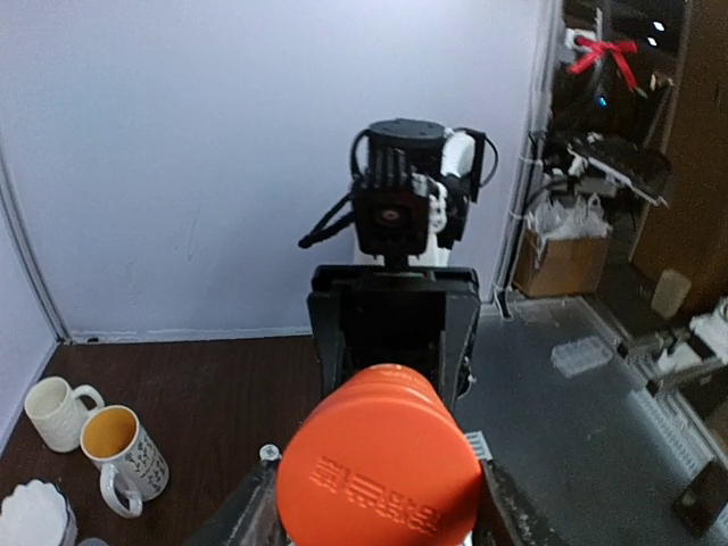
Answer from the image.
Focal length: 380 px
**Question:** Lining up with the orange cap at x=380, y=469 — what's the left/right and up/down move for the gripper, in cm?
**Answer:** 0.0 centimetres right and 1.4 centimetres up

